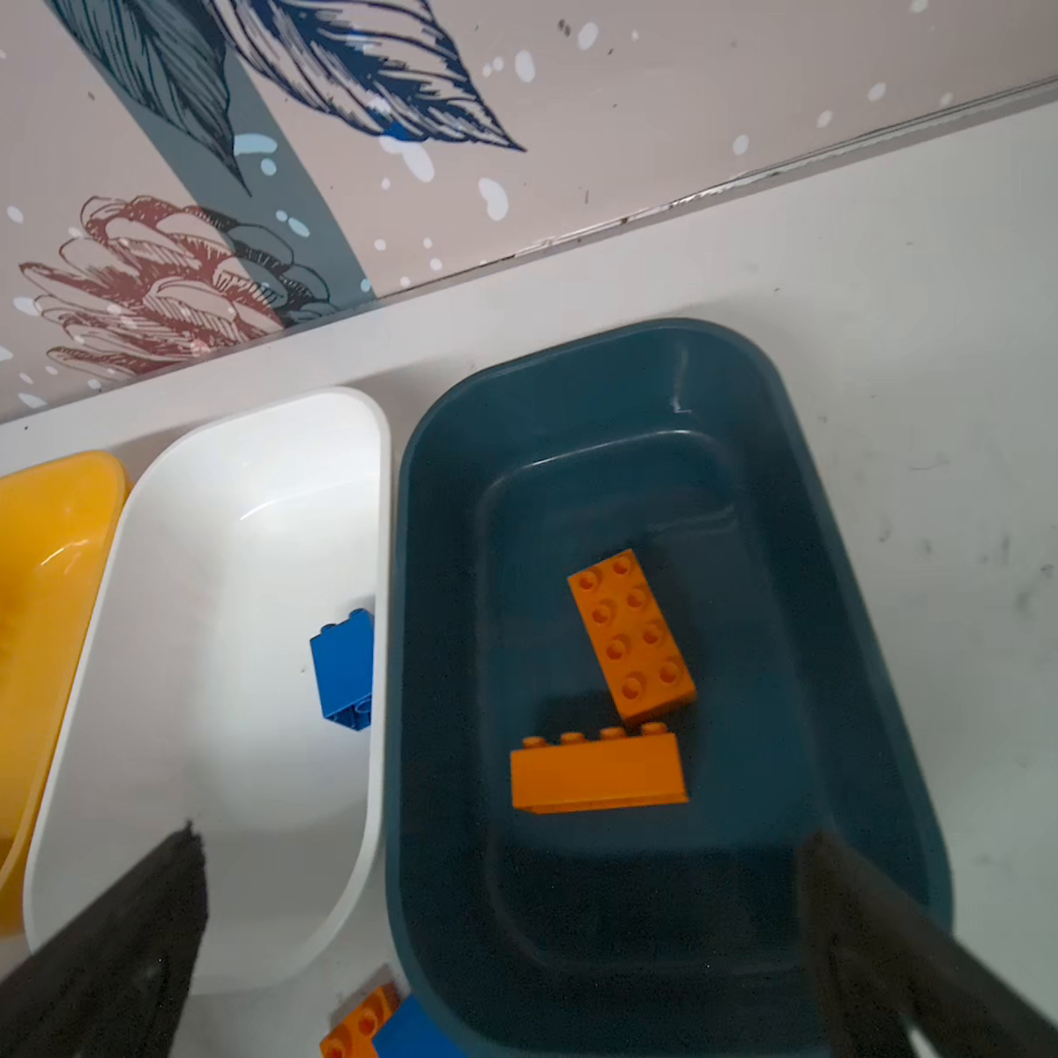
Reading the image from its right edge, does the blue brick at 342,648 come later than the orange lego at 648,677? yes
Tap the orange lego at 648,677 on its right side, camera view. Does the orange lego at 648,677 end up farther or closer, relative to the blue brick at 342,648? closer
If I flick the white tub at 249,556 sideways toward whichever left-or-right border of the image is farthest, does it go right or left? right
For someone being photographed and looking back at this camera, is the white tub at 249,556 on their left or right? right
